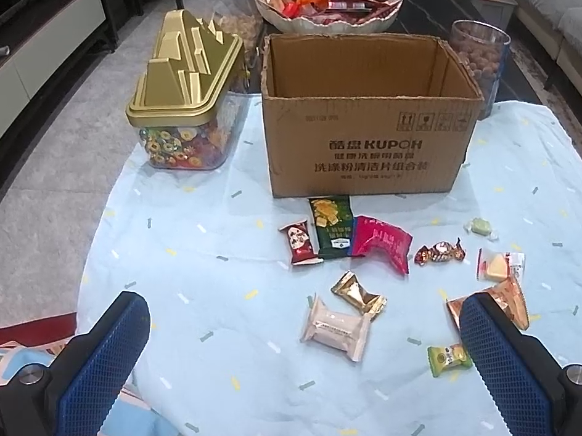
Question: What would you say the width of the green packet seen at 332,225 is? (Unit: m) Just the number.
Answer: 0.045

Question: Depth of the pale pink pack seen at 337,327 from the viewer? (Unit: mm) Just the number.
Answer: 338

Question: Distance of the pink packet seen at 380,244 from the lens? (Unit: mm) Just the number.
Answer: 395

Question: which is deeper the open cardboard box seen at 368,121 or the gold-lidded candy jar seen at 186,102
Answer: gold-lidded candy jar

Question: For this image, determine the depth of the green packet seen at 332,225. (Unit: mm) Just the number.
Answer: 431

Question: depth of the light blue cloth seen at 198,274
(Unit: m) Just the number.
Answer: 0.404

